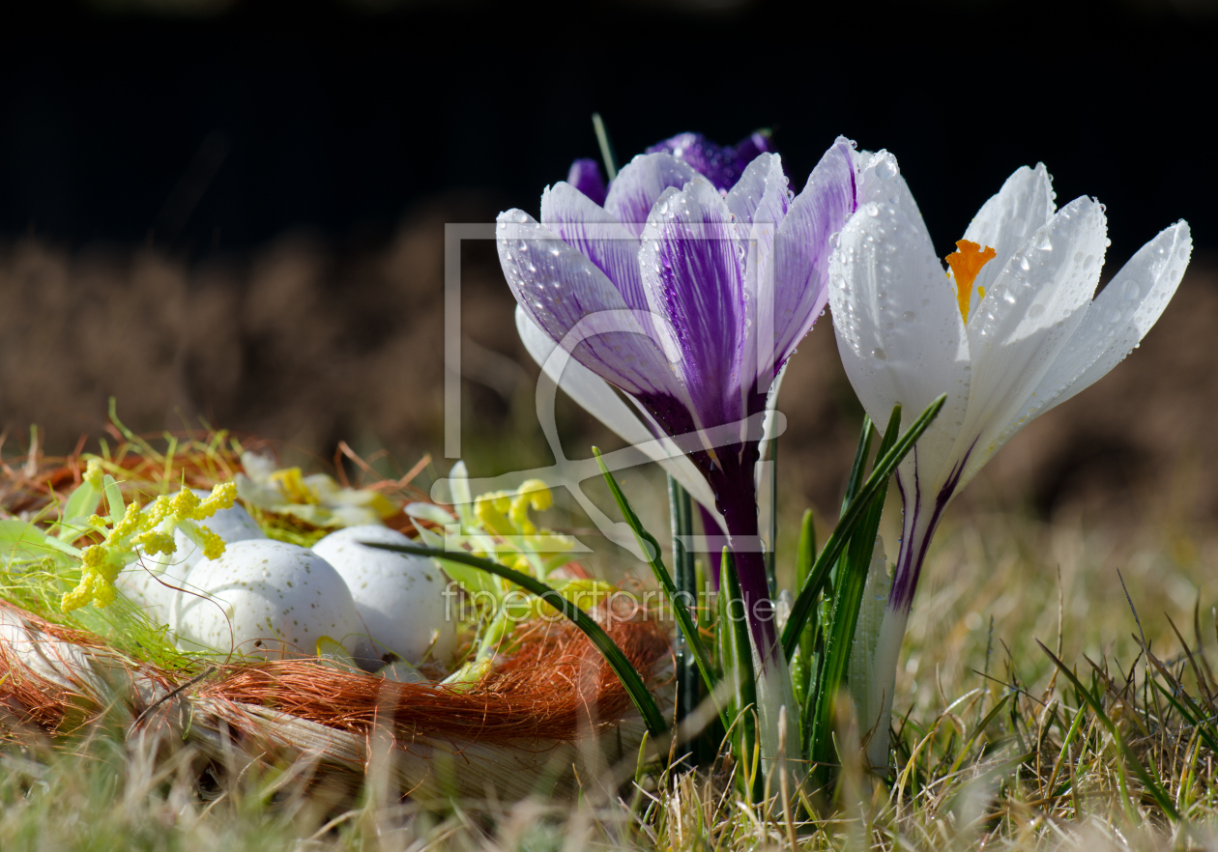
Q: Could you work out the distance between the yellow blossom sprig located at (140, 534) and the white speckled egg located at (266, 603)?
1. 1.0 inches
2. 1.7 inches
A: 1. 1.0 inches
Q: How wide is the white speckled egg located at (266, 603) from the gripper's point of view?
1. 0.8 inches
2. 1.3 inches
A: 1. 0.8 inches
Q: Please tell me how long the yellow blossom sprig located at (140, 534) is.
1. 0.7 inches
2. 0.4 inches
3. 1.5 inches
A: 3. 1.5 inches
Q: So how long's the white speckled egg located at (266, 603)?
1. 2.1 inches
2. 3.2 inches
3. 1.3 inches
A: 3. 1.3 inches
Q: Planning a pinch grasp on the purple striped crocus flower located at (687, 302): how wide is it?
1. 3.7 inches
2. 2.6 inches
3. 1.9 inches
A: 3. 1.9 inches
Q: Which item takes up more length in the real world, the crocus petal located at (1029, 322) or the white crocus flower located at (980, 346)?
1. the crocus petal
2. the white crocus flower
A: 2. the white crocus flower
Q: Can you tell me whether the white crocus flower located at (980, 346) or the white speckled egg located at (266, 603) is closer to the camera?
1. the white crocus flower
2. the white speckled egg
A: 1. the white crocus flower
